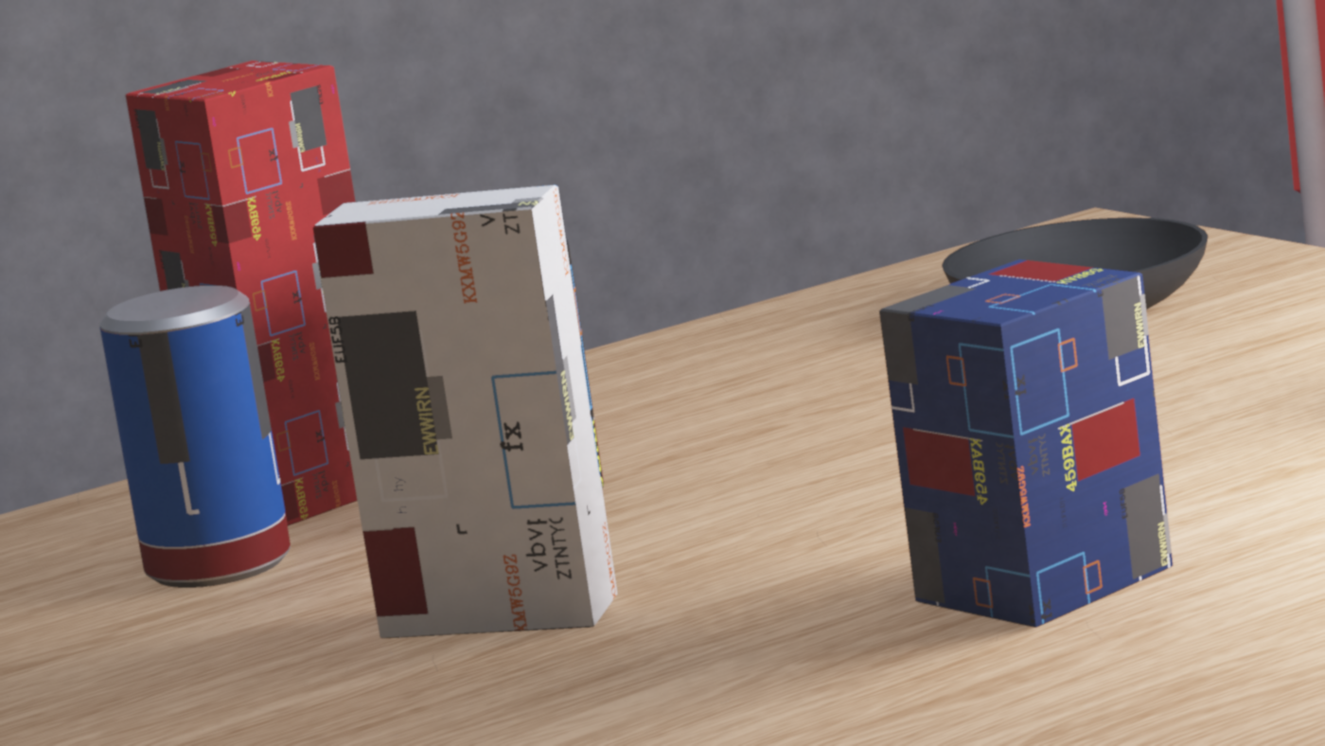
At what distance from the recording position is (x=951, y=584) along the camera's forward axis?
1425 mm

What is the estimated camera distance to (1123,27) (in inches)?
198.42

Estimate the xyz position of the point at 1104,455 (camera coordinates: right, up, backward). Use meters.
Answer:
(0.171, -0.032, -1.410)

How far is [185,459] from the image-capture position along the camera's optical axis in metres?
1.578

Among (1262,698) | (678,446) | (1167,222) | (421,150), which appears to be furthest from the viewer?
(421,150)

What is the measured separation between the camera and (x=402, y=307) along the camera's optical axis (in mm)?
1449

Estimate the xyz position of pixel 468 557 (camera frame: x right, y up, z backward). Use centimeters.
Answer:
(-7.9, -7.5, -147.3)

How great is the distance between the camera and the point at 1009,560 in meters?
1.396

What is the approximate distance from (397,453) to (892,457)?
27.6 centimetres

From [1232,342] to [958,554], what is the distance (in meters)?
0.386

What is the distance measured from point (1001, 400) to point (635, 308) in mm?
3516

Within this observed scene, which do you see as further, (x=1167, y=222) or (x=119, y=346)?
(x=1167, y=222)

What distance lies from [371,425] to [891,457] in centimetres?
28.5

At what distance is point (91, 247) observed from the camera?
462.9cm

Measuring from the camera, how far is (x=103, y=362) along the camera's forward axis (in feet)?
15.299

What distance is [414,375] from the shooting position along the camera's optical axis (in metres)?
1.456

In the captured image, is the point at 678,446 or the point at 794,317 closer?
the point at 678,446

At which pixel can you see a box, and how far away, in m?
(1027, 439), 1.380 m
